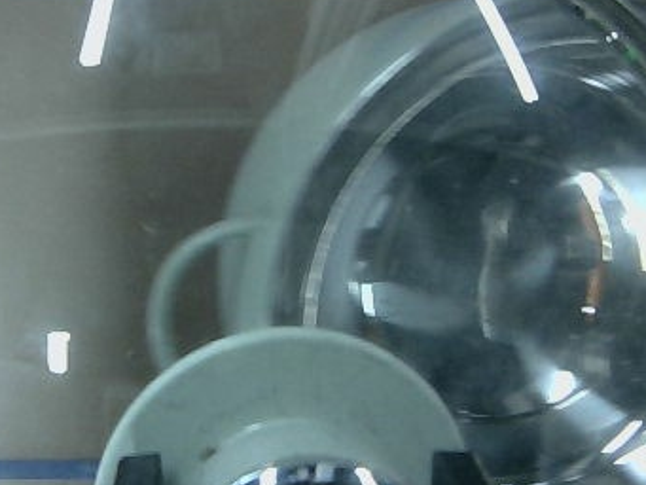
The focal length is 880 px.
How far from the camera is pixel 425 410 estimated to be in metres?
0.165

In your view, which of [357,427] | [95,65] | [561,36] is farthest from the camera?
[95,65]

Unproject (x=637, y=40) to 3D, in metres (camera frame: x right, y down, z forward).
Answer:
(0.075, -0.049, 0.217)

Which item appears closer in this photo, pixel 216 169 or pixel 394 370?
pixel 394 370

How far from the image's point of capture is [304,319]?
0.883ft

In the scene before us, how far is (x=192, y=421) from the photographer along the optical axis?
157mm

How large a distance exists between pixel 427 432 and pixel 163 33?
0.280 metres

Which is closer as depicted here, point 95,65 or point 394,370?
point 394,370

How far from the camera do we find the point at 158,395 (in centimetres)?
15.9

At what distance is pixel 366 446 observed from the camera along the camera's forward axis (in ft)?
0.501

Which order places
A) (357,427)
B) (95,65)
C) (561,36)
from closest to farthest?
(357,427)
(561,36)
(95,65)

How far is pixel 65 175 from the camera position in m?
0.400

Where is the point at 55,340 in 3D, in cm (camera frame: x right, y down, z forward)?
(-12.8, 4.7, 41.3)

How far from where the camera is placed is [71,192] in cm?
40.2

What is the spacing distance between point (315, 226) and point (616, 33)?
9.8cm

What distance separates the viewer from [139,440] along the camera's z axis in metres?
0.157

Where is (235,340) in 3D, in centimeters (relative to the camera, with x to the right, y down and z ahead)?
(-1.6, 1.8, 16.3)

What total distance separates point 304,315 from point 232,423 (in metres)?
0.113

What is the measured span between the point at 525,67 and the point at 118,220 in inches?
9.23

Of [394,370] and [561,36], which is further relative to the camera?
[561,36]

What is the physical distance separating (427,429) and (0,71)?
299mm

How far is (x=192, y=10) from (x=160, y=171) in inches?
3.02

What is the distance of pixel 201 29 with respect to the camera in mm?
396
